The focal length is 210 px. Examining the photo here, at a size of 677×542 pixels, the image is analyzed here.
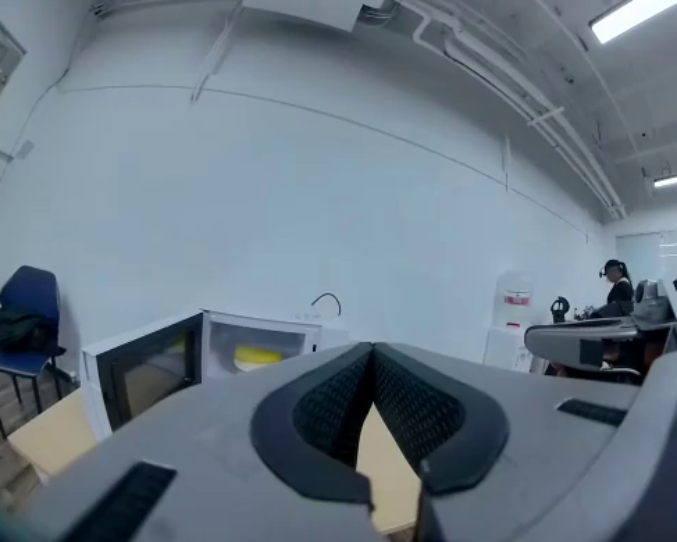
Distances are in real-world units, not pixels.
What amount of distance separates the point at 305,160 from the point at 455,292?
129.3cm

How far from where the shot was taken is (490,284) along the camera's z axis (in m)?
1.405

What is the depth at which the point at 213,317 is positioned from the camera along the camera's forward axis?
53.6 cm

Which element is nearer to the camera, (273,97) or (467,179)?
(273,97)

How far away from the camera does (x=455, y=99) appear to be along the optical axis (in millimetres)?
1301

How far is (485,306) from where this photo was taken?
140.1 cm

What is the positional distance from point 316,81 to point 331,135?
0.448m

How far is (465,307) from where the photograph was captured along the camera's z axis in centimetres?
135.1

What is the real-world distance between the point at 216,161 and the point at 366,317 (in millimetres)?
1194

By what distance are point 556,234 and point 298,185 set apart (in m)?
2.862

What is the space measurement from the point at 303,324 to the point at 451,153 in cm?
156.3

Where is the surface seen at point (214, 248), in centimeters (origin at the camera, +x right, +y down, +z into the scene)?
(-62.8, -10.2, 100.0)

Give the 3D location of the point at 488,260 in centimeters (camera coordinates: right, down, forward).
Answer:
(116.6, -5.2, 139.5)

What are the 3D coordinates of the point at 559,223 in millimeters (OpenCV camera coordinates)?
(2685, -495, 1699)

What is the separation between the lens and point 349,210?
1.141m

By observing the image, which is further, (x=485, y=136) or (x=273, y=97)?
(x=485, y=136)

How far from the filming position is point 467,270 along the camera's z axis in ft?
4.409

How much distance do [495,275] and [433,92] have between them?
5.366ft

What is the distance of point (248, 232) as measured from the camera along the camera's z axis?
103.2 cm

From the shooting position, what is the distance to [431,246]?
4.158 ft

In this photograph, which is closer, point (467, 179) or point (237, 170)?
point (237, 170)
